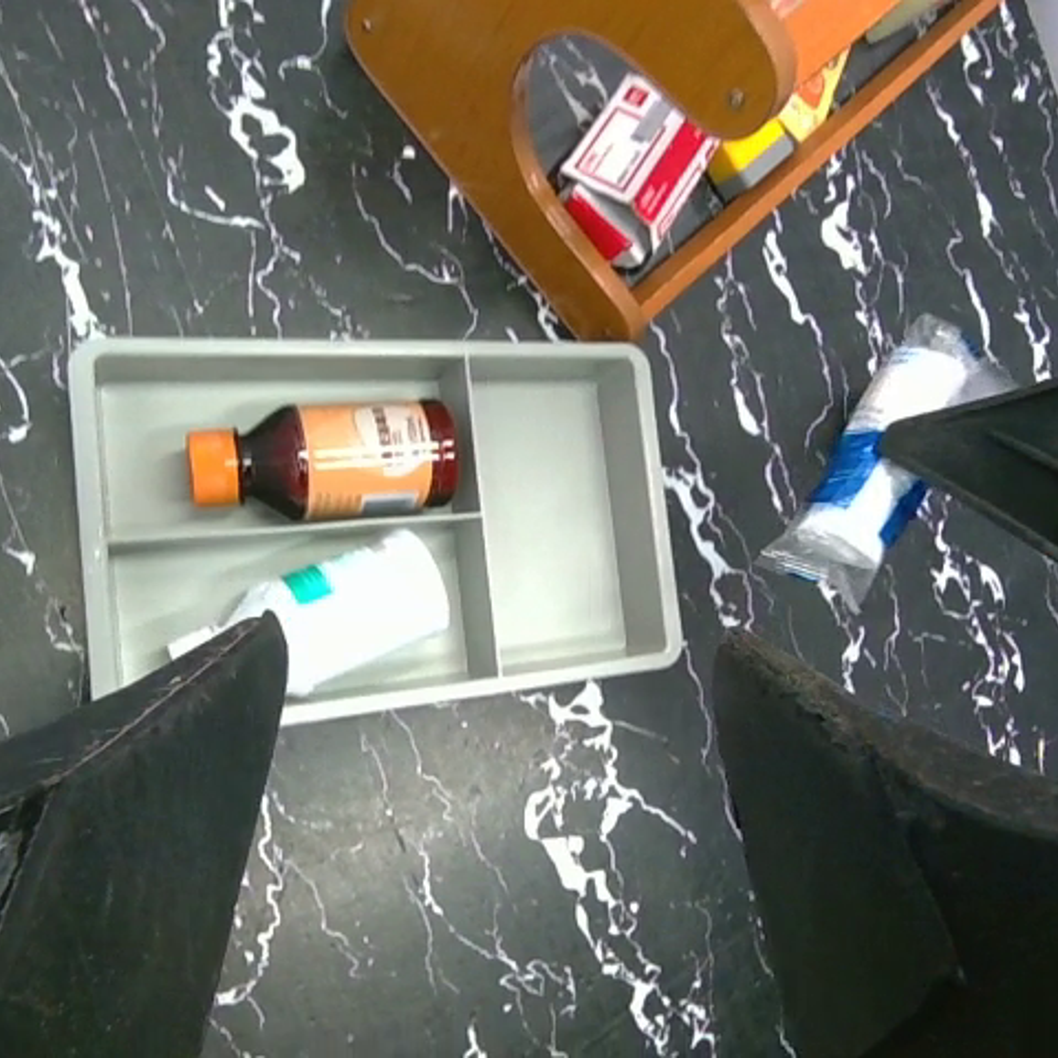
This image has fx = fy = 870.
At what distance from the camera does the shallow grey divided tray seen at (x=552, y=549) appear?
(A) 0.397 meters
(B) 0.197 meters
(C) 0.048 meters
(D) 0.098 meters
(A) 0.397 meters

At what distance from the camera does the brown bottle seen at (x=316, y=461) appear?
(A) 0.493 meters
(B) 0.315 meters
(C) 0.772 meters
(B) 0.315 meters

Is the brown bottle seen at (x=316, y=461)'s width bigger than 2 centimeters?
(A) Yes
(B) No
(A) Yes

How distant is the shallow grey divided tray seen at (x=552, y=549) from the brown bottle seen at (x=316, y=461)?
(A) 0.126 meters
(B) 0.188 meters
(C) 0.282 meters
(A) 0.126 meters

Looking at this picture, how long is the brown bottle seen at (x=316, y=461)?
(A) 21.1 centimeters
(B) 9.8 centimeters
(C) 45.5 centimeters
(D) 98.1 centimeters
(B) 9.8 centimeters

